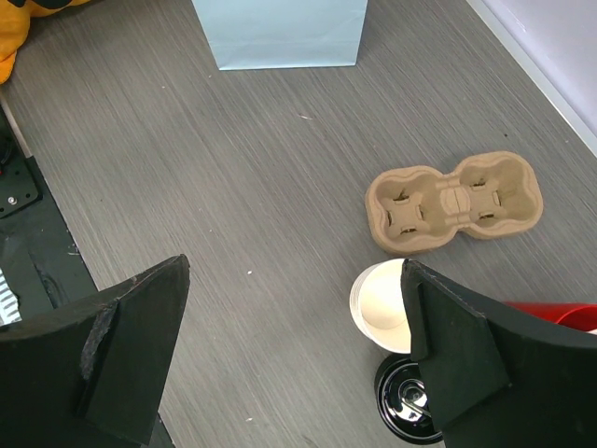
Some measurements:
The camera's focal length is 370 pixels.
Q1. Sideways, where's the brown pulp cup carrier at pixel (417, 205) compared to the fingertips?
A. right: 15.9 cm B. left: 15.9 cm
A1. A.

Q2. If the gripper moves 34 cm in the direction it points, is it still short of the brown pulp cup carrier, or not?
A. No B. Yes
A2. A.

